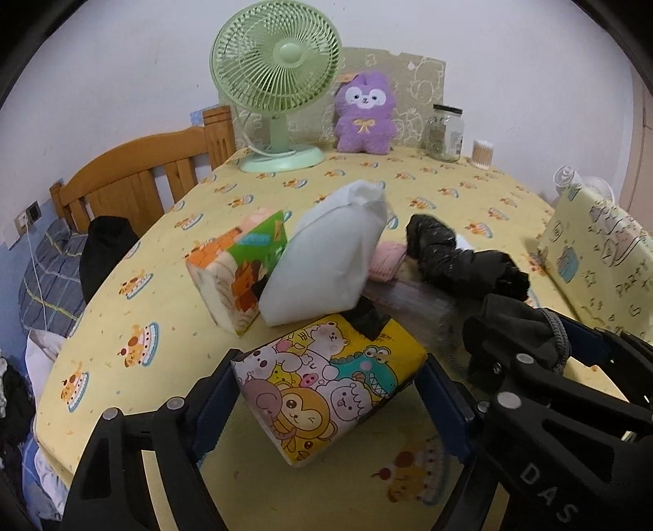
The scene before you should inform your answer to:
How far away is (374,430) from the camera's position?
0.346 ft

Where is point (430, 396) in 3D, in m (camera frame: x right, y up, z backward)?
(0.042, -0.045, -0.090)

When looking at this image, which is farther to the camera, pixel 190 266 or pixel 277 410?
pixel 190 266

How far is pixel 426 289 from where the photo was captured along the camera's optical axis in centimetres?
14.8

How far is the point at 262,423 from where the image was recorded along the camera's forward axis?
8.3 centimetres

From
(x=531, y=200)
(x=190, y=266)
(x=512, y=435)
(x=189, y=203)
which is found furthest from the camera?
(x=531, y=200)

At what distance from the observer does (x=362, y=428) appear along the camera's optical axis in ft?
0.35

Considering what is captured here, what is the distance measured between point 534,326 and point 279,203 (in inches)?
11.38

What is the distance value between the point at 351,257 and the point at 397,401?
0.08 metres

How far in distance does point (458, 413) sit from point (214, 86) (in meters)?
0.77

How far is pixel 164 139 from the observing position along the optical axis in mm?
512

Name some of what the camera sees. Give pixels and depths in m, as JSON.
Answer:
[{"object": "wooden chair", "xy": [135, 188], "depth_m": 0.597}, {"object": "cartoon-printed tissue pack", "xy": [327, 388], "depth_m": 0.088}, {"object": "green fan", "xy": [278, 94], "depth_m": 0.293}, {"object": "cotton-swab cup", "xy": [483, 154], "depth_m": 0.475}, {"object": "purple plush", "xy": [365, 114], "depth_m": 0.449}, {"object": "orange-green tissue pack", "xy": [241, 266], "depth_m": 0.134}]

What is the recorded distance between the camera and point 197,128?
509mm

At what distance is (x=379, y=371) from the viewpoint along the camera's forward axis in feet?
0.31

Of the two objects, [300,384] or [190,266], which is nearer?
[300,384]

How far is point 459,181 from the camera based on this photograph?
0.38m

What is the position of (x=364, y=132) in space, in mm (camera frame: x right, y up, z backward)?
(77, 332, -469)

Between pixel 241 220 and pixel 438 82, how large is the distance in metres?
0.63
